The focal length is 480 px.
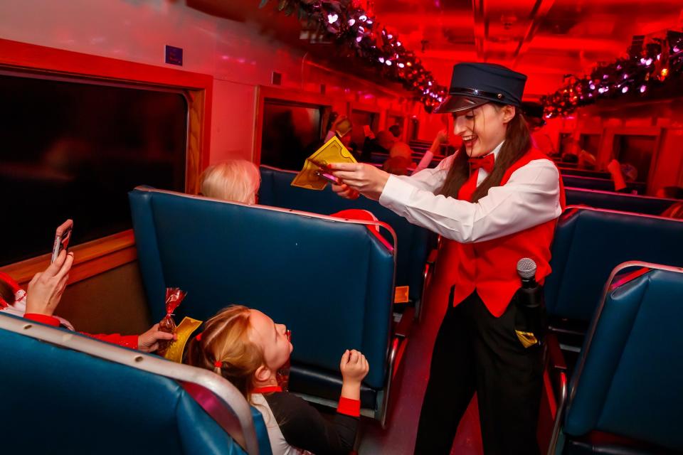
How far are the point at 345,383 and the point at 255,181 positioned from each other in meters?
1.30

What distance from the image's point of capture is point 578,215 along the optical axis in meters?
2.90

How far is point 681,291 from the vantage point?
5.22 feet

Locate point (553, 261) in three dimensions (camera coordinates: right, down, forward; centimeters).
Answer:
(135, 22, 304)

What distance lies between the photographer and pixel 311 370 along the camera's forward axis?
234 cm

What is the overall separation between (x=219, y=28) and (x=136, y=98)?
1017 mm

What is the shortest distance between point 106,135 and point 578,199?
3849 mm

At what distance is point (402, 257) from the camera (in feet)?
11.2

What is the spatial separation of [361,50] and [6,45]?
3521 mm

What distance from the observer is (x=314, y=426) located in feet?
4.89

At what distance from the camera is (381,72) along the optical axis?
257 inches

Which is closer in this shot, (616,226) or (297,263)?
(297,263)

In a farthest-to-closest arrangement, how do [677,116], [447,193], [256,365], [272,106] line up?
1. [677,116]
2. [272,106]
3. [447,193]
4. [256,365]

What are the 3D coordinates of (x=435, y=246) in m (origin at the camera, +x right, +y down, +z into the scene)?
(1.02, 0.20, 5.20)

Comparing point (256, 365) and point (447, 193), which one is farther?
point (447, 193)

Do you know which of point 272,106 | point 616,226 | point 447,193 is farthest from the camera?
point 272,106

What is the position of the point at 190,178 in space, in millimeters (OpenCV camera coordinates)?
(-1049, -343, 3322)

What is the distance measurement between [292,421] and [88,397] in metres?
0.76

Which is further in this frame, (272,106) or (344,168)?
(272,106)

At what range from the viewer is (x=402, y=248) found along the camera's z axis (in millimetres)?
3391

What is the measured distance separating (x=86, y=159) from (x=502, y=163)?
2.03 meters

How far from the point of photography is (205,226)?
215 cm

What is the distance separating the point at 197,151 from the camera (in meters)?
3.30
